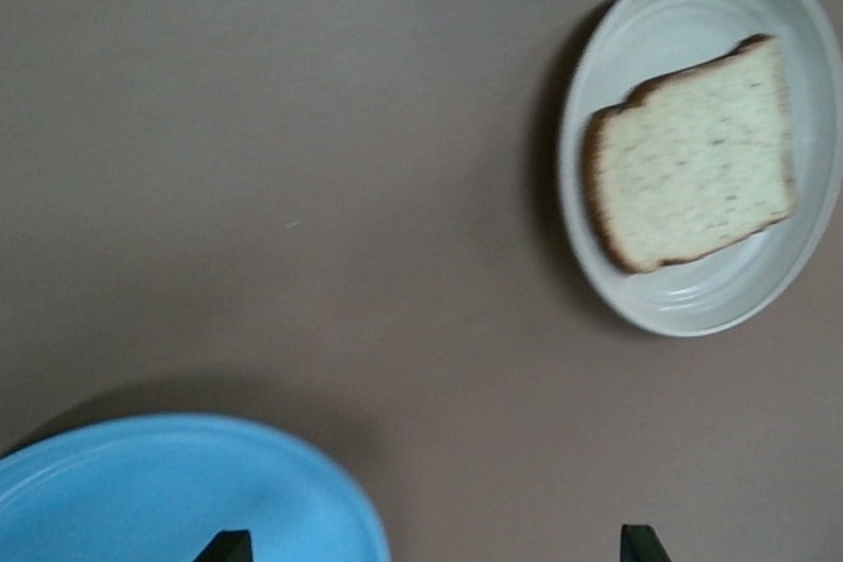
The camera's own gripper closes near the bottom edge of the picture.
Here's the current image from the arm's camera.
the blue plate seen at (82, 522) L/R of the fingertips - Left
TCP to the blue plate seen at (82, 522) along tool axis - 85 millimetres
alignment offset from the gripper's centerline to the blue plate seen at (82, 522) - Left 153 millimetres and down 35 millimetres
